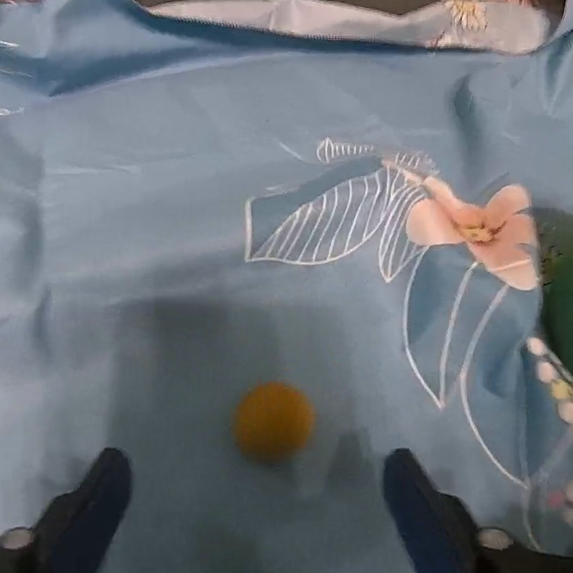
(1) To get to the small round yellow-brown ball fruit at (275, 417), must the blue flowered cloth at (75, 217) move right or left in the picture? Answer in JSON.
Solution: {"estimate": "right"}
(2) Considering only width, is the small round yellow-brown ball fruit at (275, 417) narrow enough to pass between fingers opened to 0.011 m? Answer in JSON.
Solution: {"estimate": false}
(3) Say whether the blue flowered cloth at (75, 217) appears up or down from the small round yellow-brown ball fruit at (275, 417) in the image. Answer in JSON.
Solution: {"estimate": "up"}
